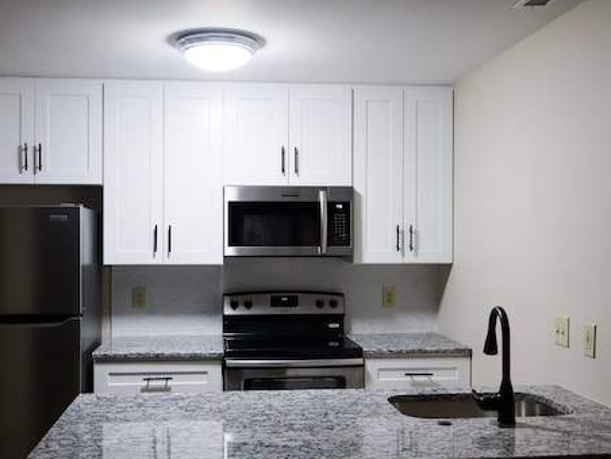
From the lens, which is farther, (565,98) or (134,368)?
(134,368)

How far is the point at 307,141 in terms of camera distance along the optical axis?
3.63 metres

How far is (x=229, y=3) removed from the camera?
2381 millimetres

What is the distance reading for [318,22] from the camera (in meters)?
2.60

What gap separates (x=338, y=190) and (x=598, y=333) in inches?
63.2

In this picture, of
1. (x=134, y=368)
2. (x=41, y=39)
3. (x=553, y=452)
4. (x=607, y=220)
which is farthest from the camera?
(x=134, y=368)

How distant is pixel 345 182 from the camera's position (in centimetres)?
366

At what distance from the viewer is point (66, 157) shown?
3494 millimetres

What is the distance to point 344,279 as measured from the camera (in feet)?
13.2

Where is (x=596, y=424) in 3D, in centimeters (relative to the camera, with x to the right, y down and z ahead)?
(86, 58, 204)

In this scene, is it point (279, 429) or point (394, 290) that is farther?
point (394, 290)

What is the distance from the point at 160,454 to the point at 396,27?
1.83m

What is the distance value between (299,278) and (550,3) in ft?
6.84

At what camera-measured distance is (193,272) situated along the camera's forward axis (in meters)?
3.90

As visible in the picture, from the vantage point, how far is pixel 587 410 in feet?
7.23

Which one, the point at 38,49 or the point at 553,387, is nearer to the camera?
the point at 553,387

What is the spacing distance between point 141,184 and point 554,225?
2033mm

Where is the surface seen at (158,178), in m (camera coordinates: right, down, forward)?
(-0.77, -0.27, 3.55)

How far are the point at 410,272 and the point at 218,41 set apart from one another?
6.32ft

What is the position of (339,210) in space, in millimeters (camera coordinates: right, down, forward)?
(181, -99, 3606)

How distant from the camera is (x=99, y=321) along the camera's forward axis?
12.2 ft

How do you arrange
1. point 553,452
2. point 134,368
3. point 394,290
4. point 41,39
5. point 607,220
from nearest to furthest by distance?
point 553,452, point 607,220, point 41,39, point 134,368, point 394,290

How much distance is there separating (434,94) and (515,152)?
881 millimetres
